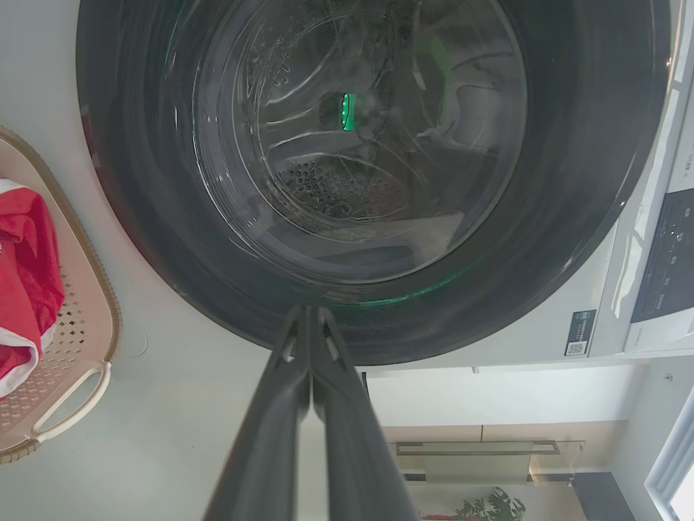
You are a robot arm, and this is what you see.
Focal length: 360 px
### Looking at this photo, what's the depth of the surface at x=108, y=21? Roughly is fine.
Roughly 21 cm.

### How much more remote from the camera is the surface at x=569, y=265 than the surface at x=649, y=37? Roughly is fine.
Roughly 8 cm.

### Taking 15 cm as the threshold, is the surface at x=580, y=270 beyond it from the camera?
Yes.

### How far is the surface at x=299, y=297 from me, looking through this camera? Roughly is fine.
Roughly 34 cm.

